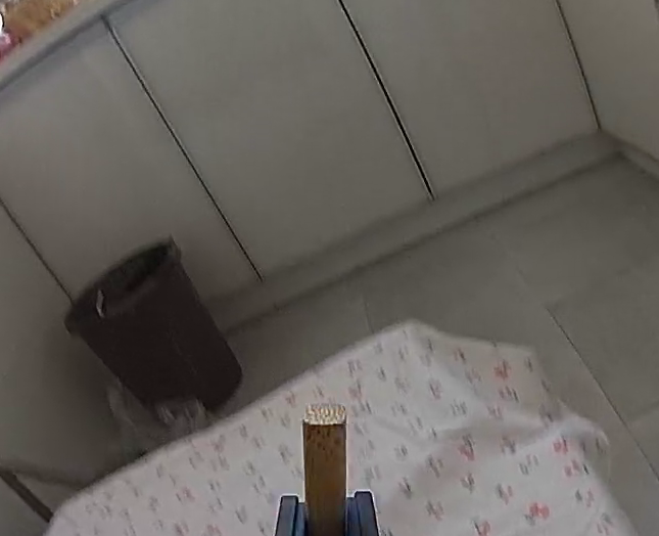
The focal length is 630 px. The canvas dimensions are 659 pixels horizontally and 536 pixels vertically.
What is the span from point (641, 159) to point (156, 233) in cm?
102.2

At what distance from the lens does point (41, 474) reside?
0.748 m

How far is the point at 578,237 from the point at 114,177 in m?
0.917

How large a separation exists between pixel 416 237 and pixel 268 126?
1.313 ft

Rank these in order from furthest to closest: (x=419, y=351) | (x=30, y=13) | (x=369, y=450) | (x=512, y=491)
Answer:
(x=30, y=13) > (x=419, y=351) > (x=369, y=450) > (x=512, y=491)

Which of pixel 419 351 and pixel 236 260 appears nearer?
pixel 419 351

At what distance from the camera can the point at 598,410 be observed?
773 mm

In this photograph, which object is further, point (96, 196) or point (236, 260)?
point (236, 260)

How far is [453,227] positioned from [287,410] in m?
0.839

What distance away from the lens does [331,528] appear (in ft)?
0.364

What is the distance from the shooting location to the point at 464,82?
120.7 cm

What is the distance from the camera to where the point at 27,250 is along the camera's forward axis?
125.3 centimetres

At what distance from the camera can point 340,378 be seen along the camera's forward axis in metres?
0.622

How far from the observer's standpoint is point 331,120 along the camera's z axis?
122.2 cm

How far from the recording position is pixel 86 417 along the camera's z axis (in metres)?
1.168

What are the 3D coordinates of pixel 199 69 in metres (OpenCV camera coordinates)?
(-0.244, -0.386, 1.153)

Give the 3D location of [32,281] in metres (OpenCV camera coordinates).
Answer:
(-0.619, 0.013, 1.215)

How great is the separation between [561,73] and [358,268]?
61.3 cm

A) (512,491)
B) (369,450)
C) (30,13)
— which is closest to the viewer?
(512,491)

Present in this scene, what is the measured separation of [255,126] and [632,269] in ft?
2.444

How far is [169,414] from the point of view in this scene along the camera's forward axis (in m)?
1.095

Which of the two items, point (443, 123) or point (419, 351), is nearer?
point (419, 351)

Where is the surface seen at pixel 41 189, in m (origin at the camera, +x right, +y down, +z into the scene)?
(-0.599, -0.179, 1.221)
